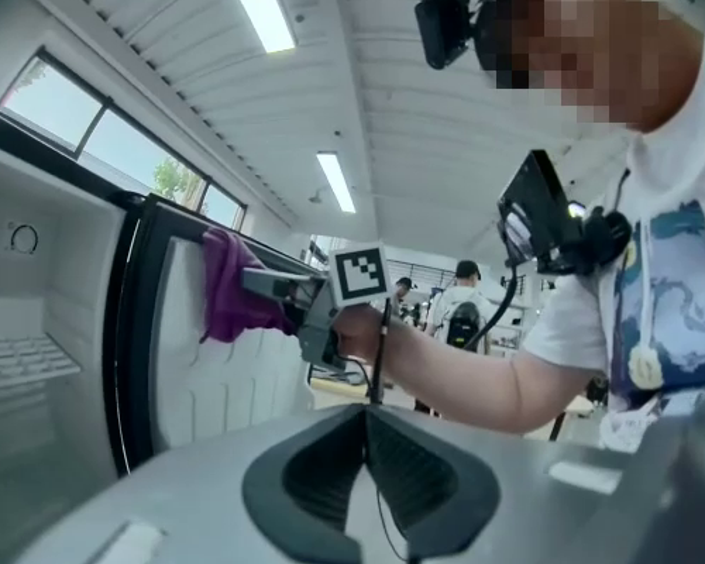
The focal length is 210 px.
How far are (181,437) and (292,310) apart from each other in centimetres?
21.2

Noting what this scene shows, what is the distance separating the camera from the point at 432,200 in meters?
2.690

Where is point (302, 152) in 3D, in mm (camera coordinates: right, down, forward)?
(-586, -1517, 2297)

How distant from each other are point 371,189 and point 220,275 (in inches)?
106.83

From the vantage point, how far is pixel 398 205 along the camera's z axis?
3018 millimetres

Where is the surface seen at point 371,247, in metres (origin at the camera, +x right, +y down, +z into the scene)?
(0.021, -0.039, 0.236)

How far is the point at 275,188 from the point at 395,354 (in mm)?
3632

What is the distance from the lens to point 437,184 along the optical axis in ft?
7.580

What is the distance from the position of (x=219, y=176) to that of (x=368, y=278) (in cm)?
332.1

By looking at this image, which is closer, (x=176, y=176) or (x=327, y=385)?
(x=327, y=385)

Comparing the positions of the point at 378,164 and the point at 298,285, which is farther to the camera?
the point at 378,164

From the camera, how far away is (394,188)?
2.629 meters

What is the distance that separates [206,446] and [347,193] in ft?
8.494

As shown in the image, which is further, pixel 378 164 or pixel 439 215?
pixel 439 215

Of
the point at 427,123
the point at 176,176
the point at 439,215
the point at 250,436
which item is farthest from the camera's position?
the point at 439,215

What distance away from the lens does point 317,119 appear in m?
1.747

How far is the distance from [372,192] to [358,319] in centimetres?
284.4

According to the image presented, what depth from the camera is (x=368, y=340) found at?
0.833ft

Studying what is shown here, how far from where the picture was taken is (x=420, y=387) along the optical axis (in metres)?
0.249

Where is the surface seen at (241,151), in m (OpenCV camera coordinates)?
(-1.409, -1.690, 2.372)

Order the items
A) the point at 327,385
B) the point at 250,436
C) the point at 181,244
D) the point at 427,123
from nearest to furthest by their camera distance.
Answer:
the point at 250,436 → the point at 181,244 → the point at 327,385 → the point at 427,123

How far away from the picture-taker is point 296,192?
327.6cm

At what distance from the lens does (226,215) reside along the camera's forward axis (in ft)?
9.894
